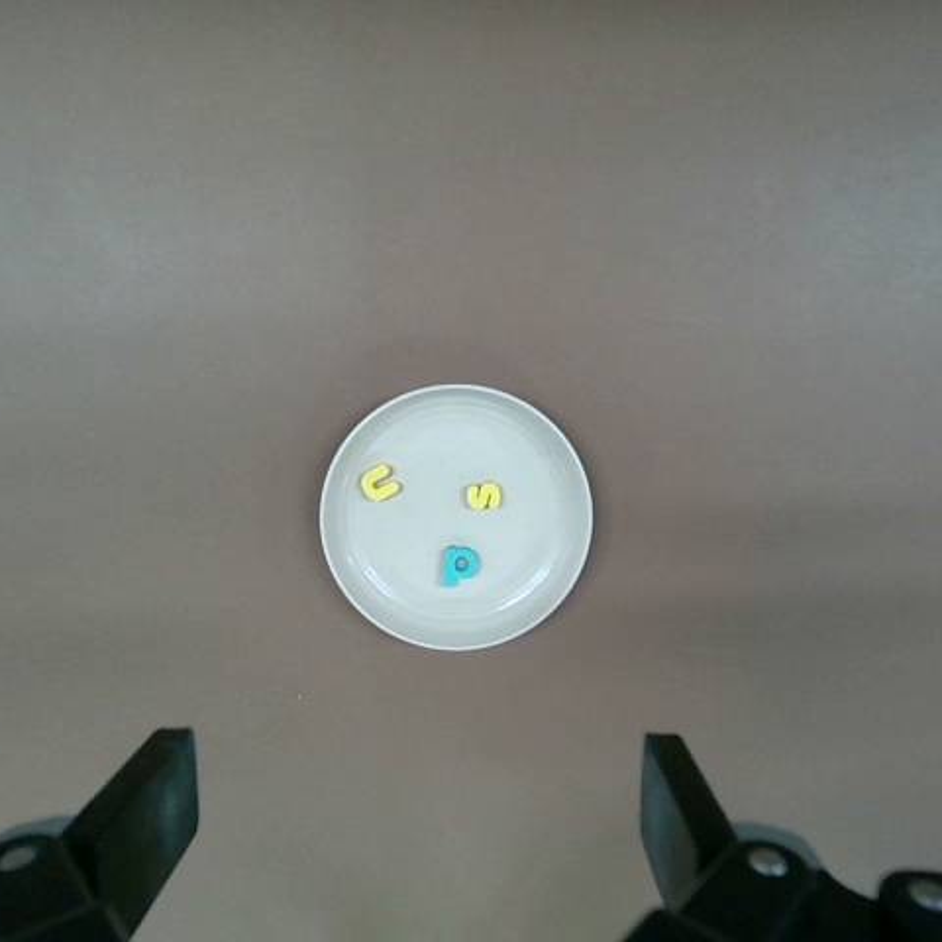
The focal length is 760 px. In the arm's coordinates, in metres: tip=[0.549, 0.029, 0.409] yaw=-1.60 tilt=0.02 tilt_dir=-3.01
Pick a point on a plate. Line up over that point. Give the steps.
Plate: at (456, 511)
Spot straight below the gripper: (454, 480)
Error right in the image ≈ 0.002 m
Error up in the image ≈ -0.023 m
Image right, in the arm's axes = (cos(yaw), sin(yaw)) = (cos(-1.60), sin(-1.60)) = (-0.029, -1.000)
Image up, in the arm's axes = (-sin(yaw), cos(yaw)) = (1.000, -0.029)
Move = error right × image right + error up × image up = 0.002 × (-0.029, -1.000) + (-0.023) × (1.000, -0.029) = (-0.023, -0.001) m
New position = tip + move = (0.549, 0.029) + (-0.023, -0.001) = (0.526, 0.028) m
Length of the move = √((-0.023)² + (-0.001)²) = 0.023 m
Lined up already (within 0.02 m)? 0.023 ≥ 0.02, so no
